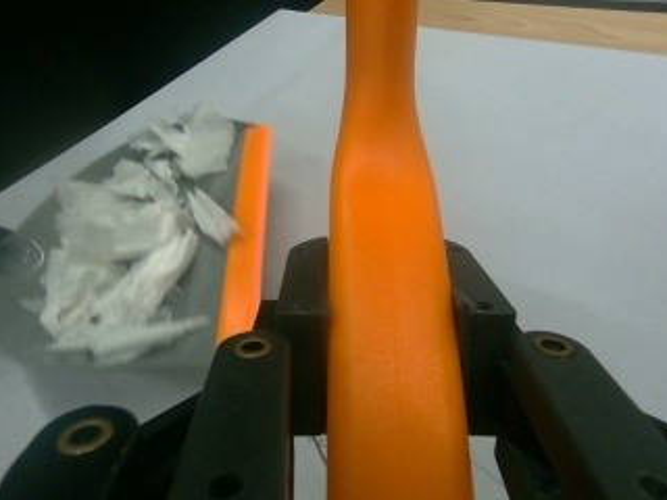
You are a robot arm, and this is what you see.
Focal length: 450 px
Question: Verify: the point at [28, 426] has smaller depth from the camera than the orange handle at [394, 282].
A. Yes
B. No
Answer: B

